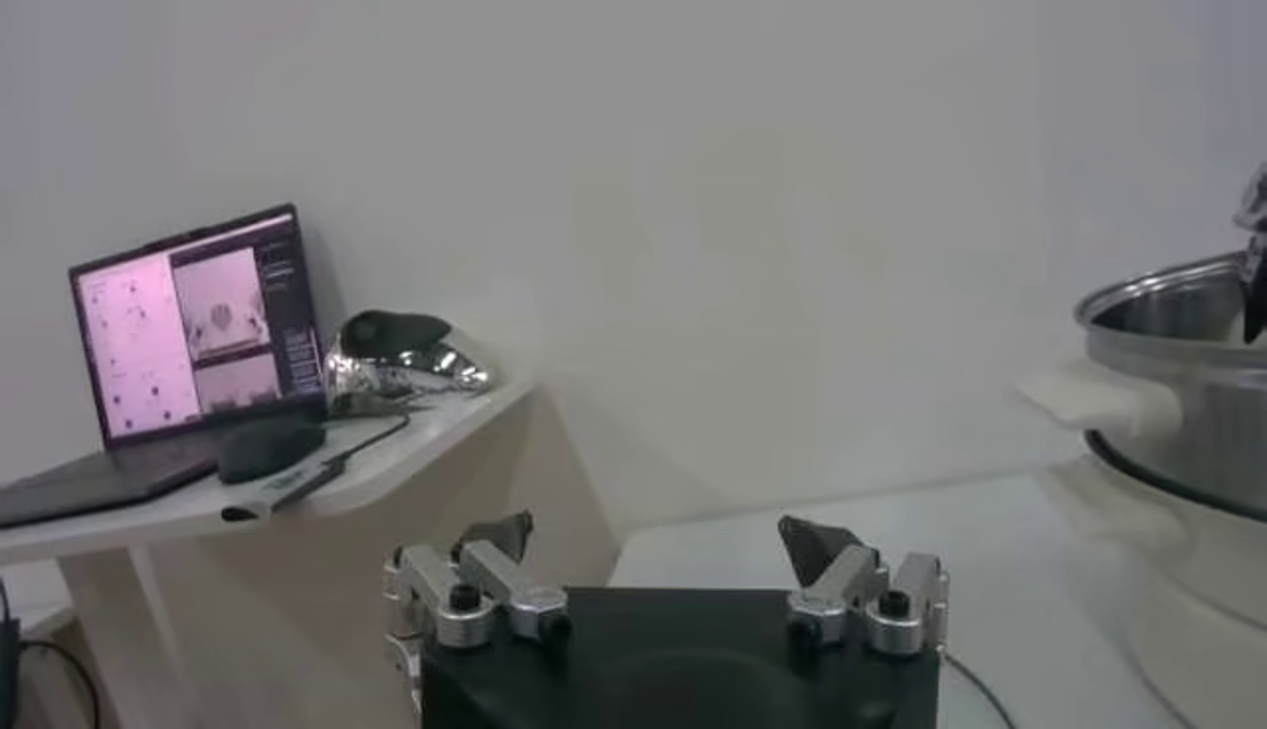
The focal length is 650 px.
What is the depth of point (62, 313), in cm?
89.4
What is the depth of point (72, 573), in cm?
75.1
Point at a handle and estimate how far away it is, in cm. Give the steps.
Pixel: (1093, 399)
Endpoints: (1027, 377), (1177, 427)
Size in the image = √((1177 − 1027)² + (427 − 377)²) = 158 px
Actual size ≈ 7.8 cm
Depth = focal length × actual size / size in the image = 650 × 7.8 / 158 = 32.1 cm
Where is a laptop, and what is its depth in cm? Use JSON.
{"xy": [194, 312], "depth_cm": 81.1}
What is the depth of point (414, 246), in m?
0.779
